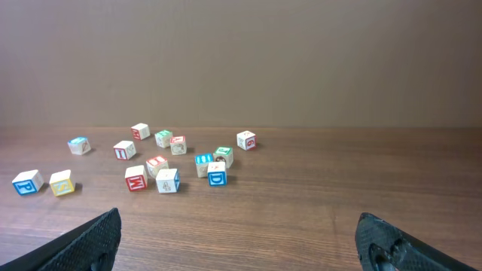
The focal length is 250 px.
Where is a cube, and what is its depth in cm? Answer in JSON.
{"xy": [27, 183], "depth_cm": 42.7}
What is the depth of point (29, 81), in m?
0.680
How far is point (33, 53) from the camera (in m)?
0.640
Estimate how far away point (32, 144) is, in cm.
62.9
